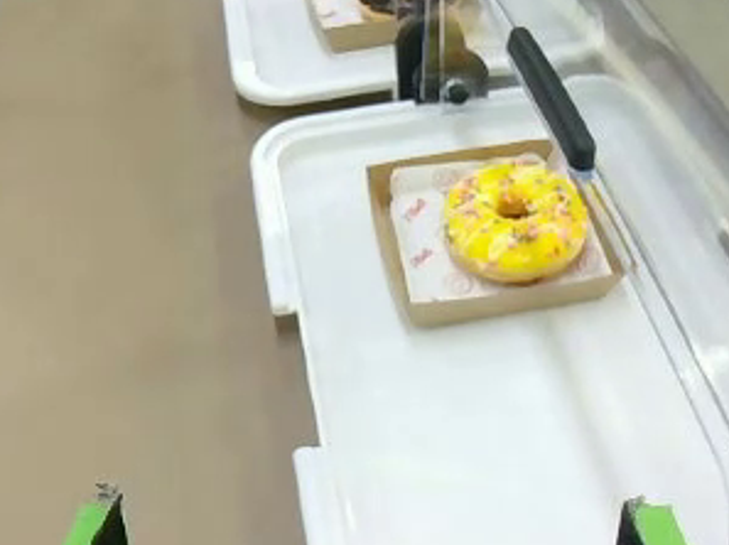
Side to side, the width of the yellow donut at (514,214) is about nine centimetres.
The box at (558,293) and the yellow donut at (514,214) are six centimetres apart.
